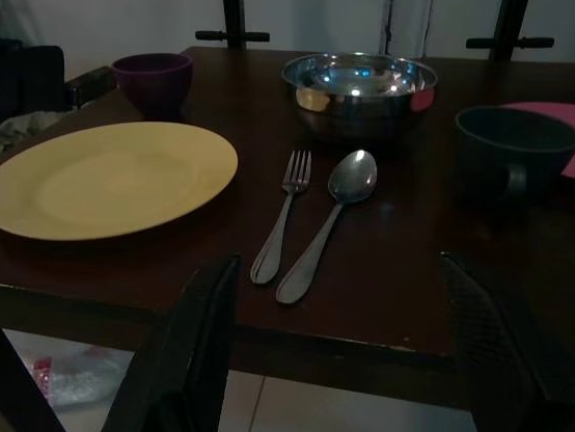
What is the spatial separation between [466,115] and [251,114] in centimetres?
27.0

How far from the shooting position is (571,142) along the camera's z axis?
1.081 feet

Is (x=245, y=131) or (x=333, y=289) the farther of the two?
(x=245, y=131)

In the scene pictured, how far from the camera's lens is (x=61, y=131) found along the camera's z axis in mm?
496

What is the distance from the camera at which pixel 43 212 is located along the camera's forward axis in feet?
1.135

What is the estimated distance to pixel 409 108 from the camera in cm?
39.2

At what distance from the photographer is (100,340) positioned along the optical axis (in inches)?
11.04

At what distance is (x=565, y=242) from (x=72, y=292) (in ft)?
1.123

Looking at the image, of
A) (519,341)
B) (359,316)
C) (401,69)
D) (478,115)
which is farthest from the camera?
(401,69)

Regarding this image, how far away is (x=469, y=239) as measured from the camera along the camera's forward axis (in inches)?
12.21

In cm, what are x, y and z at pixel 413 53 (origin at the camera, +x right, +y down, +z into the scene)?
(19.4, -24.9, 64.7)

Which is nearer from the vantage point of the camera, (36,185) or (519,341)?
(519,341)

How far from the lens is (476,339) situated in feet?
0.283

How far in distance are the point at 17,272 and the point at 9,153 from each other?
0.696 ft

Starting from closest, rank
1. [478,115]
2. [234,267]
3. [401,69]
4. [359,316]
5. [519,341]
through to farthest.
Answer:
[519,341] → [234,267] → [359,316] → [478,115] → [401,69]

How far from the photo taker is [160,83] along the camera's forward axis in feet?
1.599

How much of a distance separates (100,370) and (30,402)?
21.50 inches

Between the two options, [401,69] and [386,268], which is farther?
[401,69]

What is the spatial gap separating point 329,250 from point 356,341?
0.272ft

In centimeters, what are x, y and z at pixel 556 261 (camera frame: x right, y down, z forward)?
(18.6, 3.1, 28.8)

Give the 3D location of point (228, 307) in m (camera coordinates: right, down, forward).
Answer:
(-0.013, 0.020, 0.094)

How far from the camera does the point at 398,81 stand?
480mm

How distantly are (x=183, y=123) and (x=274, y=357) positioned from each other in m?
0.347
